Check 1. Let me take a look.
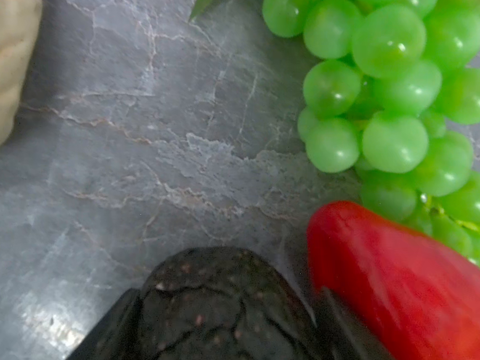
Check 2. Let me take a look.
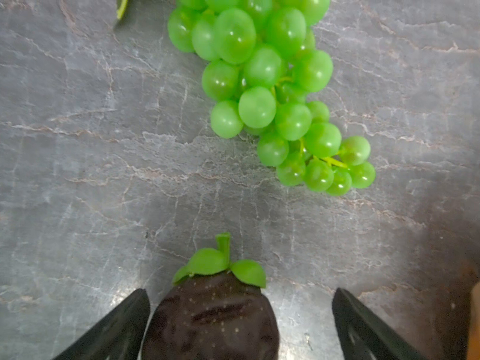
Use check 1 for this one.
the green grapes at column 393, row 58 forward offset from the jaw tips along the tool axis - 0.016 m
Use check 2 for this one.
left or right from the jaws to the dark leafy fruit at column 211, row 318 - left
